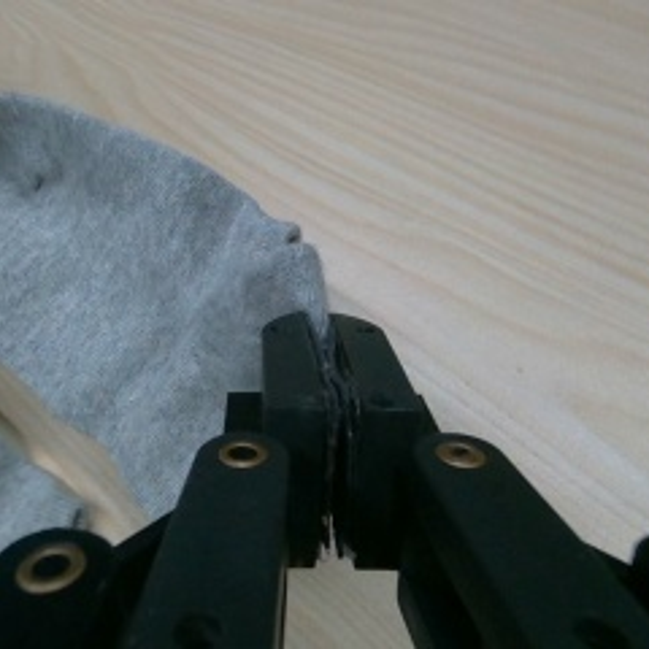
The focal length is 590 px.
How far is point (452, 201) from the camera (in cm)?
20.9
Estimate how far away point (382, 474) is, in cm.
7.7
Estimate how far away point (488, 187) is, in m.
0.211
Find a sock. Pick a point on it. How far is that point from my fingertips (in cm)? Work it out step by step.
Where the fingertips would meet: pixel (313, 358), depth ~ 11.2 cm
Sock: pixel (90, 252), depth ~ 16.6 cm
Forward = object depth - fingertip depth = 16.6 - 11.2 = 5.4 cm
Right of the fingertips ~ -5.9 cm
Down from the fingertips ~ -2.7 cm
Total distance = sqrt(forward**2 + right**2 + down**2) = sqrt(5.4**2 + (-5.9)**2 + (-2.7)**2) = 8.4 cm
